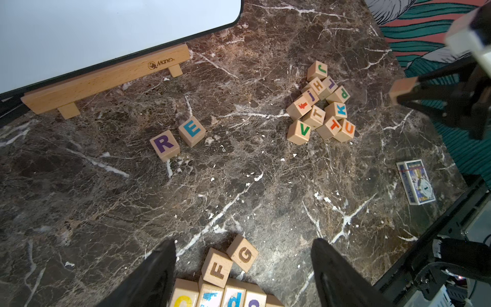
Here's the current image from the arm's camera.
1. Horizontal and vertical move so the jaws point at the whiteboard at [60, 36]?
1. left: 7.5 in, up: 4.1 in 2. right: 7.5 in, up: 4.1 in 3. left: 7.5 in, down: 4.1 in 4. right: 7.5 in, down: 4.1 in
1
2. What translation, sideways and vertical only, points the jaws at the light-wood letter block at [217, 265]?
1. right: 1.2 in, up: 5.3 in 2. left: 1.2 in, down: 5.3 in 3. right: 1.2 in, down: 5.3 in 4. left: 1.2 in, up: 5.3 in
2
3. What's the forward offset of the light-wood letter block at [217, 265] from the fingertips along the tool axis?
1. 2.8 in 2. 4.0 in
1
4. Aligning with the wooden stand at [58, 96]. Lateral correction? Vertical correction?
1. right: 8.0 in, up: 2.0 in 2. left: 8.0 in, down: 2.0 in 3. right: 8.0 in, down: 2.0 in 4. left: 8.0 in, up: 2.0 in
4
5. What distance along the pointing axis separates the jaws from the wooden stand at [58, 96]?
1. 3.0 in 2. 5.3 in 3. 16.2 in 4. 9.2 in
2
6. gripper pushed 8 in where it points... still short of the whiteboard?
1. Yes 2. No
2
